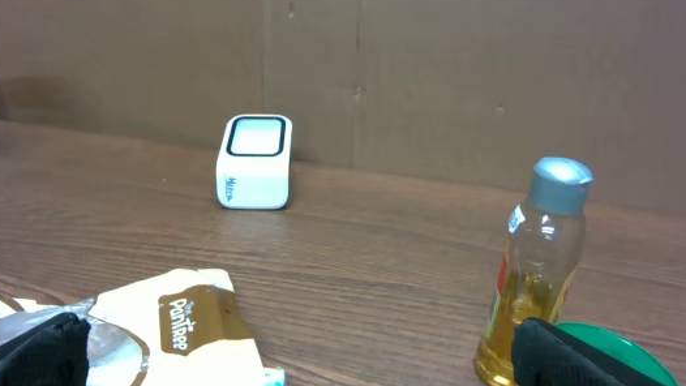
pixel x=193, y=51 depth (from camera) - 65.1 centimetres
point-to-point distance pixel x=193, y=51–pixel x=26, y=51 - 38.8 centimetres
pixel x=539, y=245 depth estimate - 26.4 centimetres
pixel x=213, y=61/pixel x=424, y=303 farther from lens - Pixel x=213, y=61
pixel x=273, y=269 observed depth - 42.1 centimetres
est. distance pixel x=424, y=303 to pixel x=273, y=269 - 14.8 centimetres
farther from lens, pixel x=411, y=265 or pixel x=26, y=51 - Pixel x=26, y=51
